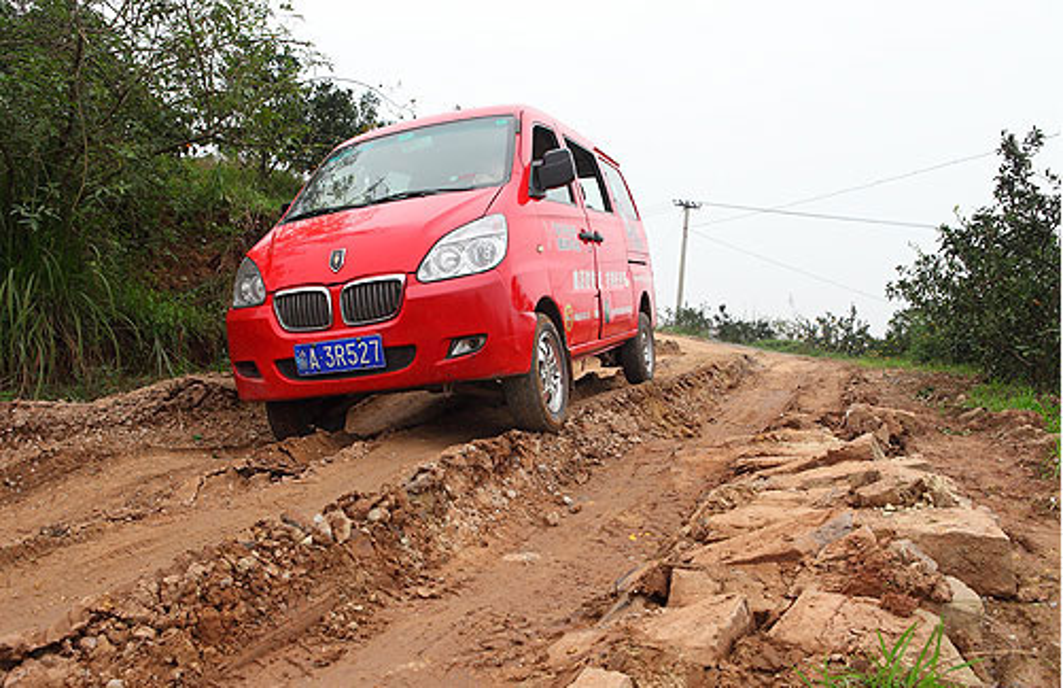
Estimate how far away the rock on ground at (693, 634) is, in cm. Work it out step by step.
Opposite edges: (637, 642), (752, 614)
Physical size ~ 31.9 cm
Size in pixels = sqrt((752 - 637)**2 + (642 - 614)**2) = 118 px
Focal length ~ 760 px
Distance = focal length * physical size / size in pixels = 760 * 31.9 / 118 = 205.5 cm
